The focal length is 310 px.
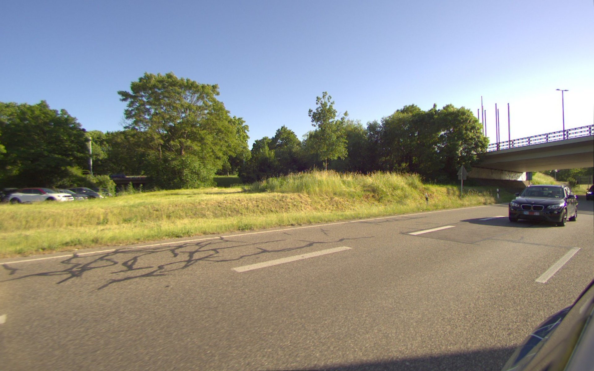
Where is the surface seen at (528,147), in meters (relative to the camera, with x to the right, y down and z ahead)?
(30.71, -4.27, 40.01)

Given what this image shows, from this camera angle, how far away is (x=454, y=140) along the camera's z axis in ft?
142

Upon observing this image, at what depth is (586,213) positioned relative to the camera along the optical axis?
613 inches

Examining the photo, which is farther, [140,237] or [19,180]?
[19,180]

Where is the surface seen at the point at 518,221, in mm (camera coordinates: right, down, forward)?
(8736, 1479, 11908)

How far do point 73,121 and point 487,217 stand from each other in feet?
160

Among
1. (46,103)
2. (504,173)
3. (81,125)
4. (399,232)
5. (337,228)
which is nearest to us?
(399,232)

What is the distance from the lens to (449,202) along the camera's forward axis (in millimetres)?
20561

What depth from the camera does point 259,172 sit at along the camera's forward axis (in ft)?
199

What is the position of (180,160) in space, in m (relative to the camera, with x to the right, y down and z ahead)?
(-13.19, -2.44, 36.02)

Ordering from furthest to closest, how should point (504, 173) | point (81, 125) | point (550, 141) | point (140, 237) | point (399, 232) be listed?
point (504, 173) > point (81, 125) > point (550, 141) > point (399, 232) > point (140, 237)

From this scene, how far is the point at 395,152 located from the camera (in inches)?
1990

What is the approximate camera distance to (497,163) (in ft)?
169

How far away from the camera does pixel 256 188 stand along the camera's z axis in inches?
954

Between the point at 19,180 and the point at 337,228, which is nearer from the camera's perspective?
the point at 337,228

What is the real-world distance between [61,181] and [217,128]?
22339mm

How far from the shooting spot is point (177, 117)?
40502 millimetres

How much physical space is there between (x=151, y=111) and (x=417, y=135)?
128 ft

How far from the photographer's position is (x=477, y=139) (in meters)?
43.3

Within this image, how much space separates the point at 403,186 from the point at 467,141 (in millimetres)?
24447

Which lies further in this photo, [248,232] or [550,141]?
[550,141]

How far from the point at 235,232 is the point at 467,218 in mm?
10161

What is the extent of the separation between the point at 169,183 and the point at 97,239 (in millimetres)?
30794
